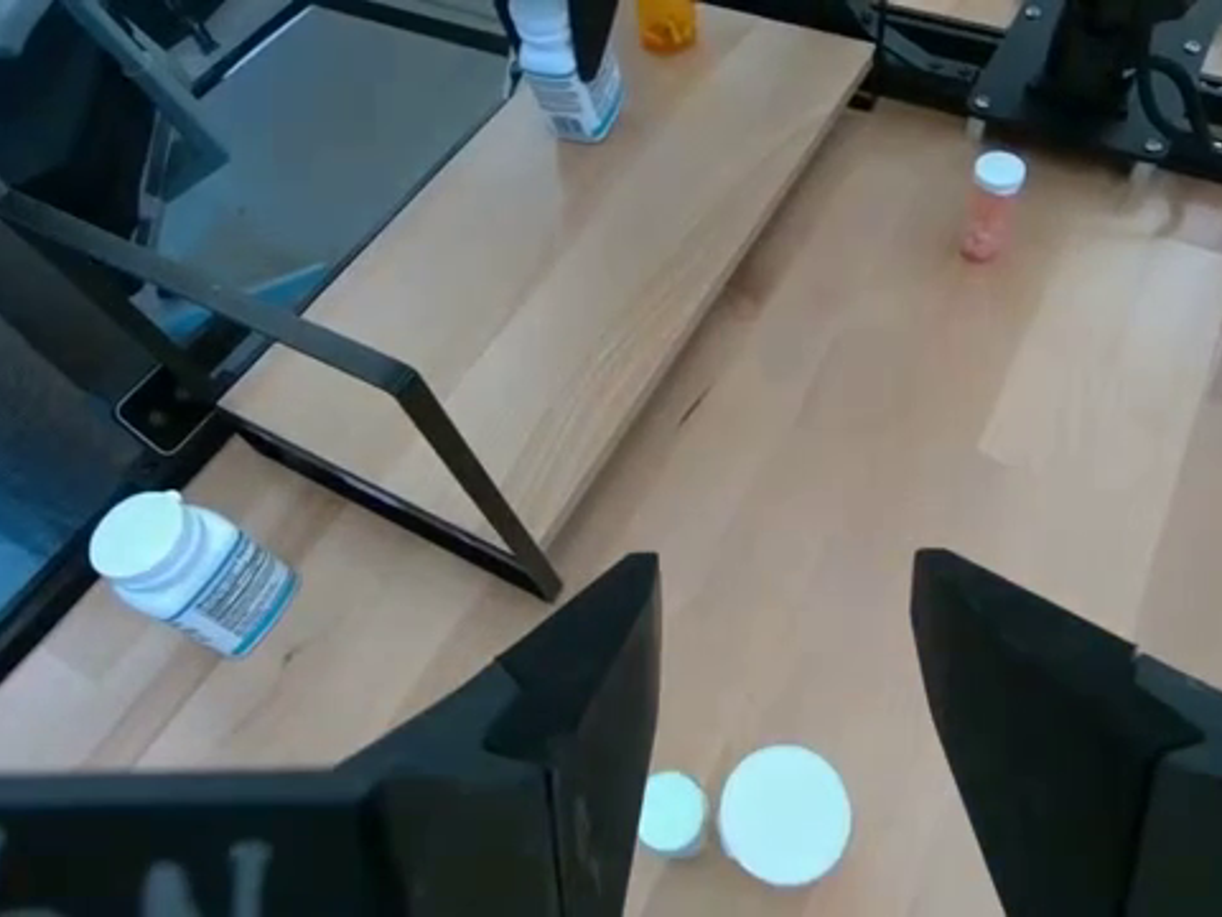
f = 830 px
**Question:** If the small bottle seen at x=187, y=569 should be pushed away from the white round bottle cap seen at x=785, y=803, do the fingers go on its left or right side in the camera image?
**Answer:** right

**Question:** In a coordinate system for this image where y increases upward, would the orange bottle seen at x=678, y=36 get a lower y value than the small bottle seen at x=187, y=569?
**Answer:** no

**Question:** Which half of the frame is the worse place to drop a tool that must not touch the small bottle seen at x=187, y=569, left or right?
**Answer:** left

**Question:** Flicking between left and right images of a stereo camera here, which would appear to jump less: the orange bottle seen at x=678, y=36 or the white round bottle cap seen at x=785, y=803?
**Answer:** the orange bottle

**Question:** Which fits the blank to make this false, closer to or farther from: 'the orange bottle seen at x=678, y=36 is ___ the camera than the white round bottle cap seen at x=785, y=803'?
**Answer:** closer to

